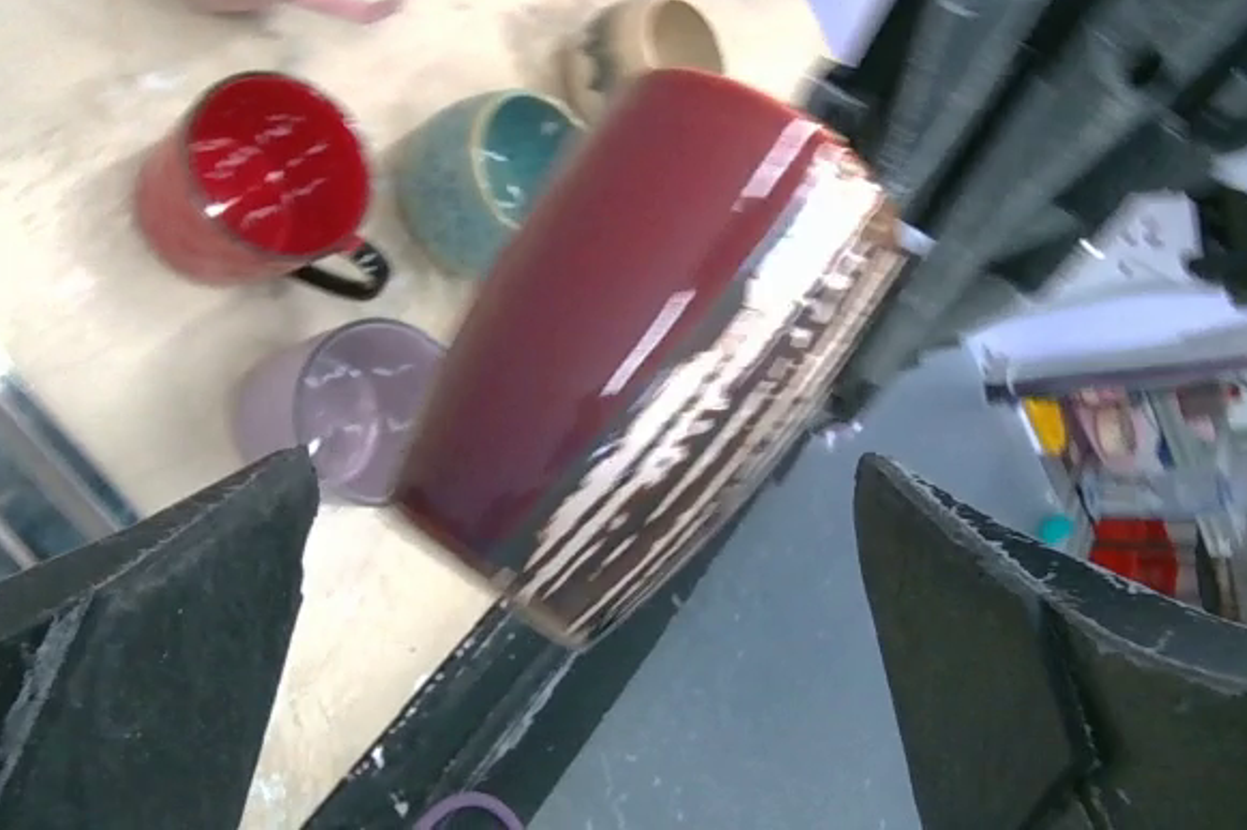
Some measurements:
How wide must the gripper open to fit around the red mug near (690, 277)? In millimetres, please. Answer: 58
